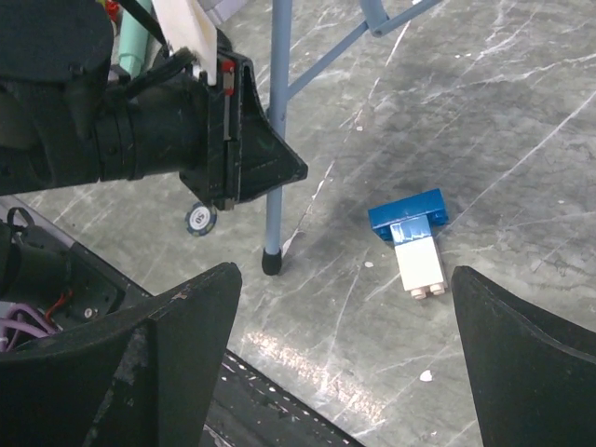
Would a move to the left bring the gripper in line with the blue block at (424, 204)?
No.
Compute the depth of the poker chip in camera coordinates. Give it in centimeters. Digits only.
44.4
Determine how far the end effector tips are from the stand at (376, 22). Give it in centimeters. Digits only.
28.9
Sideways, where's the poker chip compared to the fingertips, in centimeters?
16.8 to the left
